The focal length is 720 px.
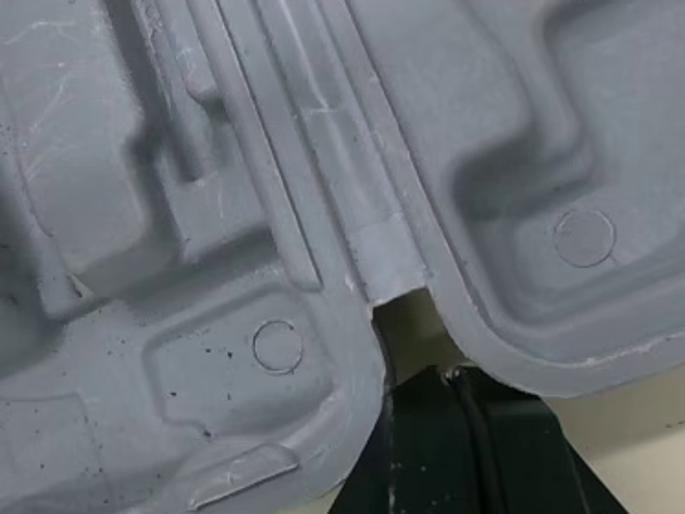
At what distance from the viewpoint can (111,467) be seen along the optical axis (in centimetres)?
10.5

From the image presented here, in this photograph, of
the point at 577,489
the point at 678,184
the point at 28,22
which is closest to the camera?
the point at 577,489

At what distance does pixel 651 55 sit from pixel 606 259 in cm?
2.7

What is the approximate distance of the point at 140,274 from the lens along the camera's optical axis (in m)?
0.103

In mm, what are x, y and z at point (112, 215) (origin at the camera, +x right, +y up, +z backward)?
(-32, 6, -103)

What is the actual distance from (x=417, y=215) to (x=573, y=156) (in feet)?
0.076

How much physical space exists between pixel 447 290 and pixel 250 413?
35 millimetres

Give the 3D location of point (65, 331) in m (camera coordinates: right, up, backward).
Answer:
(-0.041, -0.011, -0.110)

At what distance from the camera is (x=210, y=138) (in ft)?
0.334

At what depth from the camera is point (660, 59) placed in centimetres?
9.2

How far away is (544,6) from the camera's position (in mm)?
95

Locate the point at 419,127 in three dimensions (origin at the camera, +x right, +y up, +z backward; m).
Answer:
(0.010, 0.016, -0.090)

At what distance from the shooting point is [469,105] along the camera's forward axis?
0.090 m

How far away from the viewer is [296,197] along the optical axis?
92mm

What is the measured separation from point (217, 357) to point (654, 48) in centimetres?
7.3

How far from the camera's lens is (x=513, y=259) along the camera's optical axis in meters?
0.092

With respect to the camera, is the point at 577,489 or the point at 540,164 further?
the point at 540,164

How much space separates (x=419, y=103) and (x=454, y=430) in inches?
1.60

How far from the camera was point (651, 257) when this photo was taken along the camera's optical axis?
89 mm

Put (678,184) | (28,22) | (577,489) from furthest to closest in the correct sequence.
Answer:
(28,22) > (678,184) > (577,489)

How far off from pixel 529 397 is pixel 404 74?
0.140 ft

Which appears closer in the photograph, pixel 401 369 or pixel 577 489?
pixel 577 489

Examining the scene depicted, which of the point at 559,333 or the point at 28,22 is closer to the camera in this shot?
the point at 559,333
